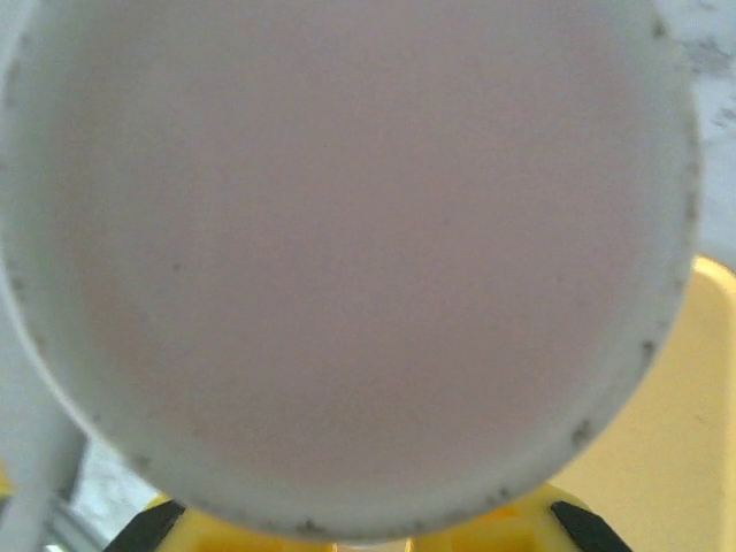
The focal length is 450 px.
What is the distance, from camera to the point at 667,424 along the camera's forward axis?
270 mm

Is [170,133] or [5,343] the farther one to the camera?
[5,343]

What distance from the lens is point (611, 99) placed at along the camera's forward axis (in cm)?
6.0

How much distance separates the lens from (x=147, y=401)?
0.055 m

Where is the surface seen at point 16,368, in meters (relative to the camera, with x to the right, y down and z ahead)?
(-0.461, 0.117, 0.589)

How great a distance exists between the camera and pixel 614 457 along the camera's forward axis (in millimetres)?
282

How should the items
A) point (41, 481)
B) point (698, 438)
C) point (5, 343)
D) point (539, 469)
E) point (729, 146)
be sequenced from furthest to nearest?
point (41, 481), point (5, 343), point (729, 146), point (698, 438), point (539, 469)

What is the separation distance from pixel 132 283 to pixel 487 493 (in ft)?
0.166

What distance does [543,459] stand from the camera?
2.14 inches

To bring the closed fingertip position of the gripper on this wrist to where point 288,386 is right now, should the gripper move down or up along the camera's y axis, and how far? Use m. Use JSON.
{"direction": "up", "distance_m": 0.023}

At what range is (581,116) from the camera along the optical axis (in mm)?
59

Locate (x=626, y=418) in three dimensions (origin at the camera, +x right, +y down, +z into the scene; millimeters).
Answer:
(163, 87, 282)

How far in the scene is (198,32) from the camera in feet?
0.193

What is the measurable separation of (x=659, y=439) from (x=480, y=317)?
0.928 ft

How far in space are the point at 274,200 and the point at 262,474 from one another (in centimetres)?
3.4

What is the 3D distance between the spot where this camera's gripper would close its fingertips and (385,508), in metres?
0.041

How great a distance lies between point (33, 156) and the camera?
0.057 meters

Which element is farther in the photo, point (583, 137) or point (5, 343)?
point (5, 343)

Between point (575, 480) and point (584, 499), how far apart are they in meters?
0.012

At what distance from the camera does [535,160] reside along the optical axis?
0.059 m

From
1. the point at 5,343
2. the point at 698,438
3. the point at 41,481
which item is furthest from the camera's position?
the point at 41,481

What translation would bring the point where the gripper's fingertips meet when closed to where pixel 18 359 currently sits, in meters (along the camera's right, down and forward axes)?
(-0.460, 0.069, 0.497)

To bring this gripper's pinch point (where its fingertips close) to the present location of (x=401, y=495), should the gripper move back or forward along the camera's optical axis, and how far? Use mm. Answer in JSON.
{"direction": "back", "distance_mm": 39}

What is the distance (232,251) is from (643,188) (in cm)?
5.4

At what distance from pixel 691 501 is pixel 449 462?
0.287m

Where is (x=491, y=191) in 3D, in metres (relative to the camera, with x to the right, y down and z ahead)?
(0.016, -0.011, 0.059)
